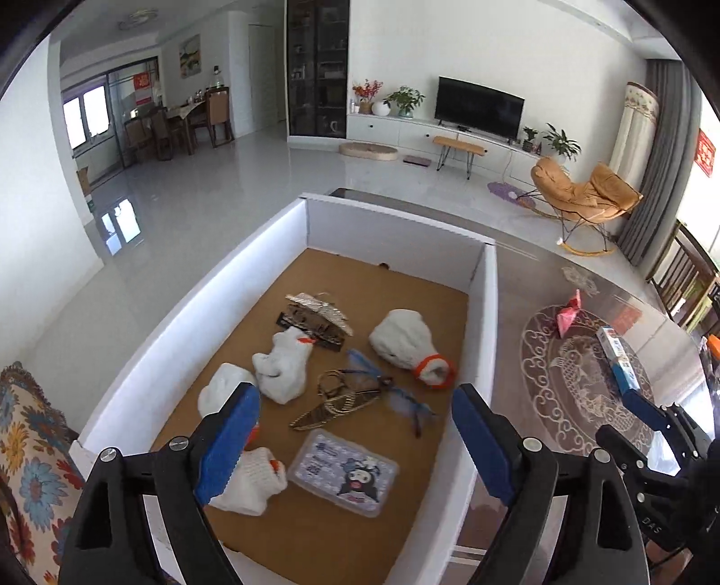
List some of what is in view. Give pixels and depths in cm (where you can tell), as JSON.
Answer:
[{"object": "rhinestone hair clip", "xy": [315, 315], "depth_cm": 32.9}, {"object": "floral cloth", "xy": [27, 450]}, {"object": "cartoon case", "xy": [344, 473], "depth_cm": 21.7}, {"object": "white cardboard box", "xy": [488, 324], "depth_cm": 24.9}]

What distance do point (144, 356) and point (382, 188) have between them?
210.2 centimetres

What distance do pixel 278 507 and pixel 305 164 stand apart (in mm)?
2809

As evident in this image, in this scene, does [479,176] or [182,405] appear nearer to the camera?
[182,405]

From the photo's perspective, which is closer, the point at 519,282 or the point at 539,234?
the point at 519,282

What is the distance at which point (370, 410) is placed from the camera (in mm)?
288

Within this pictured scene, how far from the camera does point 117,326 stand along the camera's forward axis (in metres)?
1.131

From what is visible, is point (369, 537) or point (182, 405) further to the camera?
point (182, 405)

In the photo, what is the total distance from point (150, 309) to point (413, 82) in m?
3.084

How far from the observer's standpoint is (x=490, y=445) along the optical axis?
7.0cm

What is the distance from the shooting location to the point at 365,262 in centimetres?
46.1

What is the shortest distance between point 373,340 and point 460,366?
114mm

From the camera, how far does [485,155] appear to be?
2168 mm

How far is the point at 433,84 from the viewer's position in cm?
203.8

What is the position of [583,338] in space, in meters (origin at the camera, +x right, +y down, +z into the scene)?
(0.408, 0.046, 0.362)

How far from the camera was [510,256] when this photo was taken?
1.661 feet

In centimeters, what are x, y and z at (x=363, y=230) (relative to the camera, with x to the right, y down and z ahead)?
(1.7, -12.8, 42.2)

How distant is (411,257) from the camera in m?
0.419
